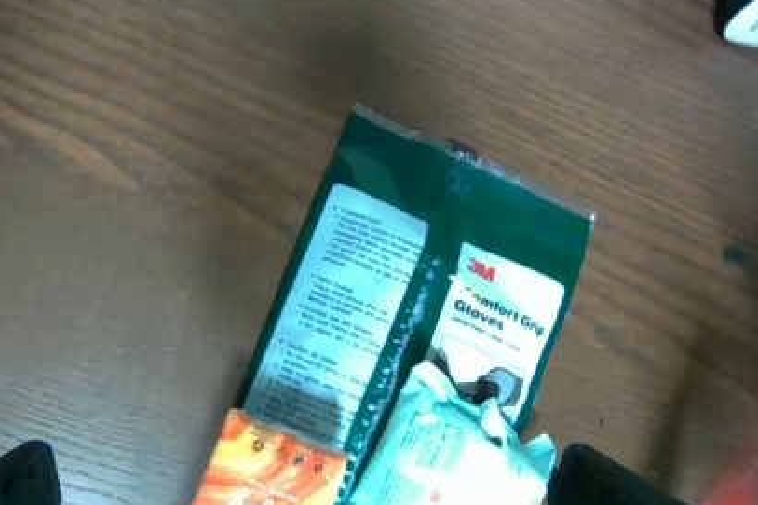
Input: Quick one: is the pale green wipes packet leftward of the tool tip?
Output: Nope.
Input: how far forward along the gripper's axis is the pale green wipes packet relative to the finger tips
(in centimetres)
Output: Approximately 10.9 centimetres.
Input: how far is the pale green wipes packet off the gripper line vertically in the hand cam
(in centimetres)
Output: Go 12.3 centimetres down.
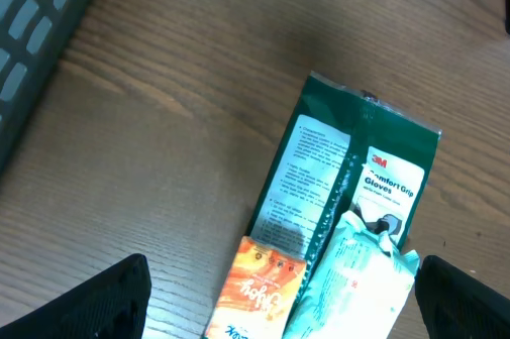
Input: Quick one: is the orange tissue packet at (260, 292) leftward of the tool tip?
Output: Yep.
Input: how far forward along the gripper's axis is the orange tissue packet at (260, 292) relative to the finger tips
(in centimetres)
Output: Approximately 9.6 centimetres.
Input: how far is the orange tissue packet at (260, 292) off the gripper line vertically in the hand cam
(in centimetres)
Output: Go 11.6 centimetres down.
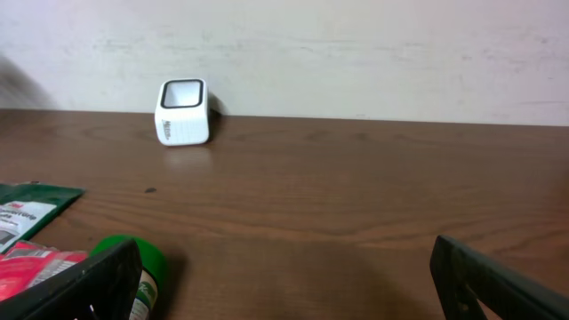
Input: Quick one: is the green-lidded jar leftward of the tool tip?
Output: Yep.
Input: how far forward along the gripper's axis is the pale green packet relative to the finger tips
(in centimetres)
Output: Approximately 23.4 centimetres.
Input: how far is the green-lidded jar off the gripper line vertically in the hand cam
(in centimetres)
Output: Go 10.8 centimetres down.
